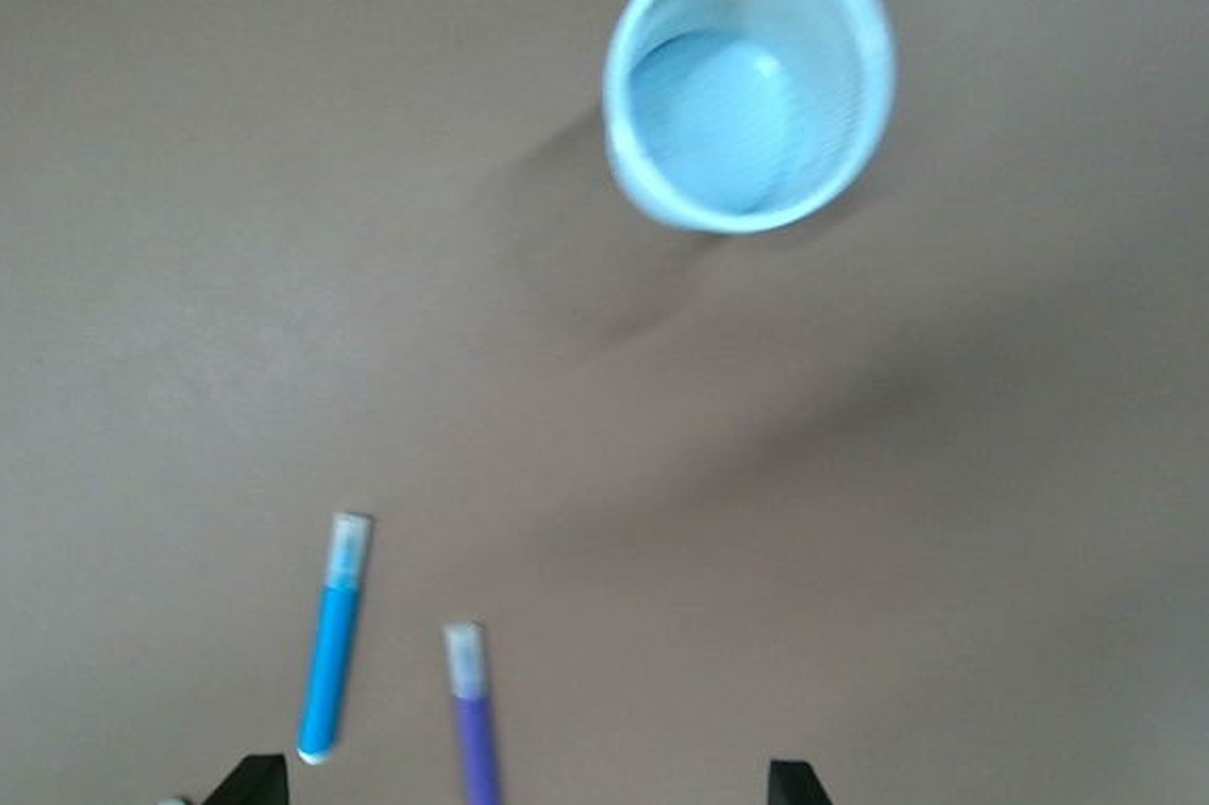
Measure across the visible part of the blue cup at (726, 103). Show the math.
Physical span ≈ 9.3 cm
Opposite edges: (603, 103), (892, 103)
Span in pixels = 892 − 603 = 289 px
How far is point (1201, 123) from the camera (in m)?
0.358
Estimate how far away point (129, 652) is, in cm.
41.5
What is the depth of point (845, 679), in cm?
42.1
